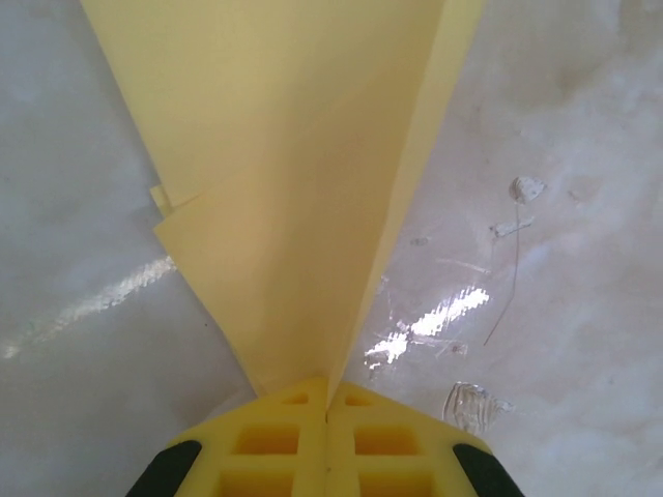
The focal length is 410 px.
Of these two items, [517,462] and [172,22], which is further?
[517,462]

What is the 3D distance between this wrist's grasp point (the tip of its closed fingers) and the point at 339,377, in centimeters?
0.7

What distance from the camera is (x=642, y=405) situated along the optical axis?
0.370 feet

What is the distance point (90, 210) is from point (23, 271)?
0.060ft

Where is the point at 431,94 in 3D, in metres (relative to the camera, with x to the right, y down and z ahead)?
(0.025, -0.037, 0.096)

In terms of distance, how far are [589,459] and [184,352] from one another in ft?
0.36

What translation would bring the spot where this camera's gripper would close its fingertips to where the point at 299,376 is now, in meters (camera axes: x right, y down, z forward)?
(-0.007, -0.006, 0.000)

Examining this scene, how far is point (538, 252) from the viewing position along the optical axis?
10.4 cm

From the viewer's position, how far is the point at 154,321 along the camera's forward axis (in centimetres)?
8.8

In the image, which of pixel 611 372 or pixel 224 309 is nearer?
pixel 224 309

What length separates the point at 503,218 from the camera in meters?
0.10

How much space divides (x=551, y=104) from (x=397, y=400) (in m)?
0.08

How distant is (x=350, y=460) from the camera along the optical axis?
0.195 feet

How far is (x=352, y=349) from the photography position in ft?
0.32

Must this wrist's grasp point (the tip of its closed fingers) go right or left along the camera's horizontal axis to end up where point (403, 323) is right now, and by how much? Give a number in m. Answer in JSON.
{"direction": "right", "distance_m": 0.018}

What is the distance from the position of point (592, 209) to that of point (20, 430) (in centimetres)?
14.4

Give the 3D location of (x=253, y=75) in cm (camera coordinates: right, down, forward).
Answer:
(-1.5, -3.8, 8.8)

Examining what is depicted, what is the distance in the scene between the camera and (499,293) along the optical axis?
0.336ft

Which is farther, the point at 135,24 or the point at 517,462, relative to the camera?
the point at 517,462

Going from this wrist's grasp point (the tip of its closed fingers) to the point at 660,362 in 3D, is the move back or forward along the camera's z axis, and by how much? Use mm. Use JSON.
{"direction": "forward", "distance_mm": 19}

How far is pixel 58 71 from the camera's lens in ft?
0.27

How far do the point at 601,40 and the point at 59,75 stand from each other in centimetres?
12.8

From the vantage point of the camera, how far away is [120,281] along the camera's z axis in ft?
0.28

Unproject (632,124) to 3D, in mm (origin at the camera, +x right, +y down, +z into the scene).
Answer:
(81, -34, 106)

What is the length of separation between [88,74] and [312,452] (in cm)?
8.4
